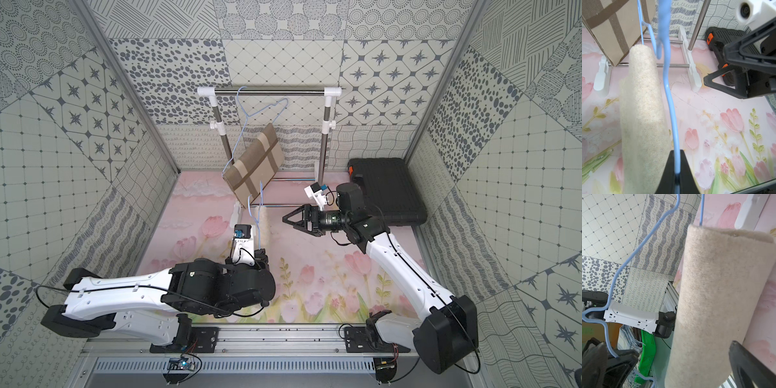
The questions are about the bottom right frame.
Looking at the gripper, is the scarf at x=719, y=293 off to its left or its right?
right
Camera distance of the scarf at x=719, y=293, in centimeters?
17.6
